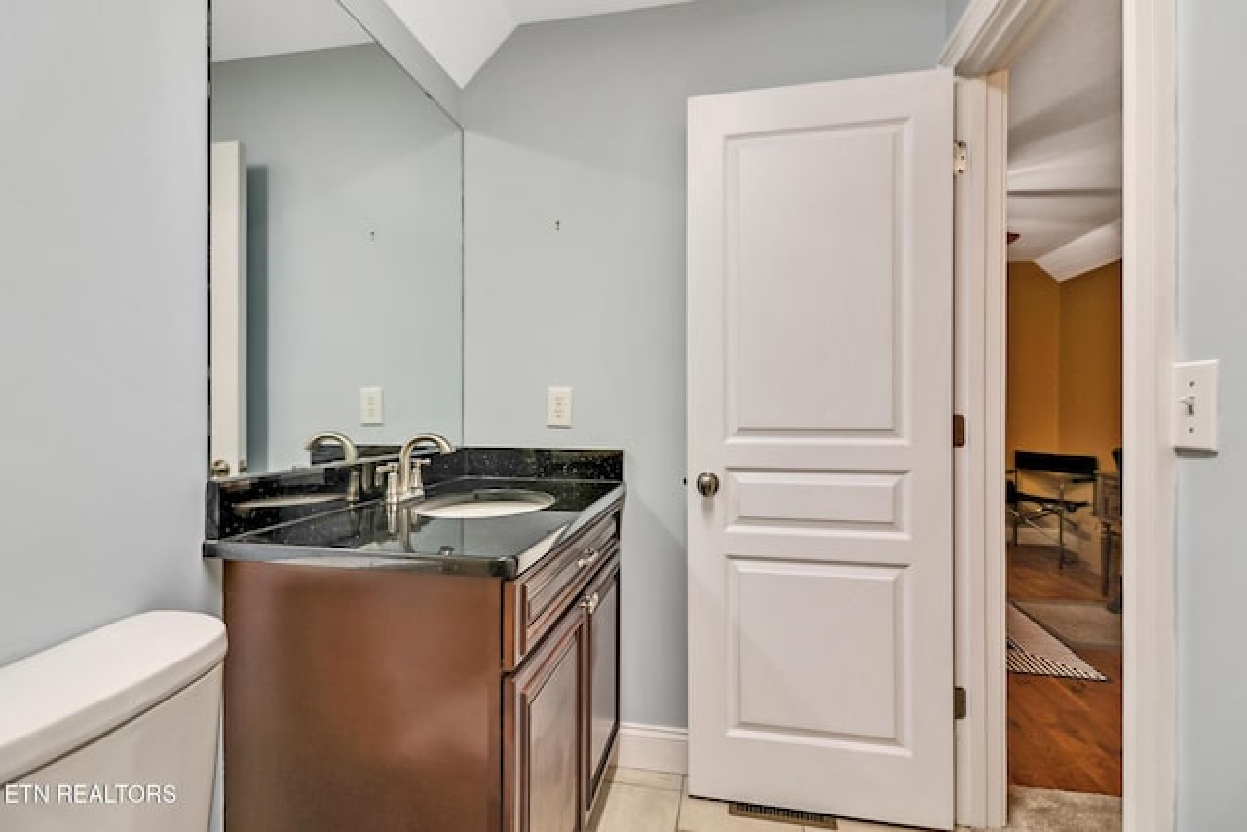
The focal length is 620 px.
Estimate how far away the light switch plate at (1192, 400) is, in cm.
73.7
